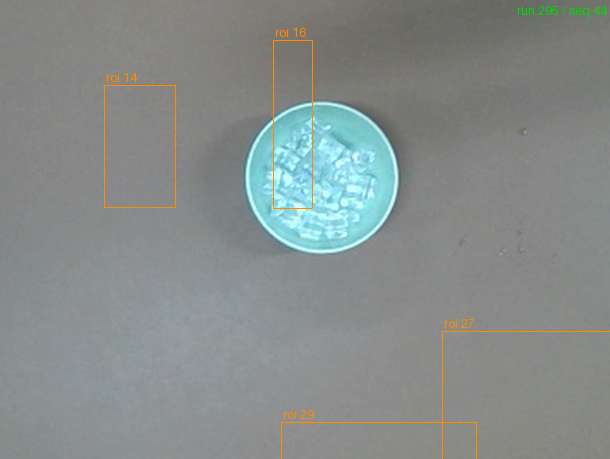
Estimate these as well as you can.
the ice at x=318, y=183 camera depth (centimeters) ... 61.1
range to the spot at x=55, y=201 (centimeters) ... 62.6
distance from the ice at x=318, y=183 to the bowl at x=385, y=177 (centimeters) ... 6.1
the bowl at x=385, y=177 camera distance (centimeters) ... 61.0
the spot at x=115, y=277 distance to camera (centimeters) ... 62.7
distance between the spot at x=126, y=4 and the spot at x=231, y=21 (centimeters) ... 10.6
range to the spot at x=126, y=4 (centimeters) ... 63.6
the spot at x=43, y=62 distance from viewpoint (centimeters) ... 63.0
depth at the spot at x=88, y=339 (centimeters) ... 62.3
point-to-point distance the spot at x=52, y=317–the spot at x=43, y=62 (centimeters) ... 24.6
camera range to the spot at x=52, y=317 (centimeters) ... 62.2
